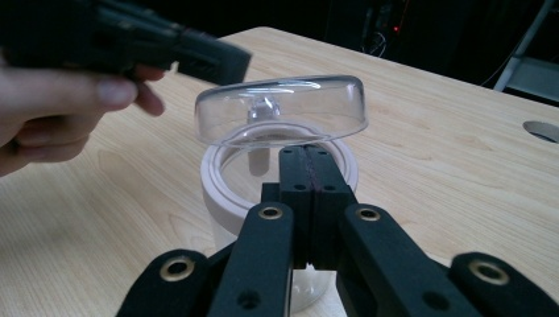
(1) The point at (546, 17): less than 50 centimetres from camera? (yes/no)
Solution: No
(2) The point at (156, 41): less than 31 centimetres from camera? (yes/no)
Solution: Yes
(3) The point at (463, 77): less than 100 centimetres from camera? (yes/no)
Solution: No
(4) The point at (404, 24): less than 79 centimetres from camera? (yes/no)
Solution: No
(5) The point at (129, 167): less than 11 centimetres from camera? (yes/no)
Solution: No
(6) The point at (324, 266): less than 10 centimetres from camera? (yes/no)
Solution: Yes
